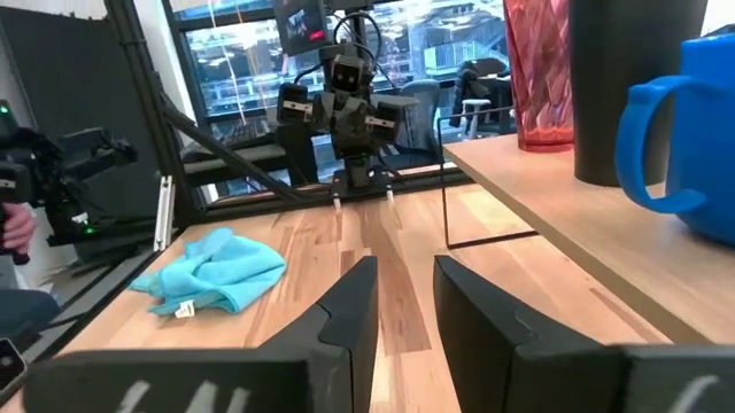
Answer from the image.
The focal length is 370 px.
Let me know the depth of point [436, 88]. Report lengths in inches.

That's 137.0 in.

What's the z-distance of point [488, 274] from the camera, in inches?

The depth is 17.7 in.

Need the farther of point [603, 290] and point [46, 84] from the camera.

Point [46, 84] is more distant.

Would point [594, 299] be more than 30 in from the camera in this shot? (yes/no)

No

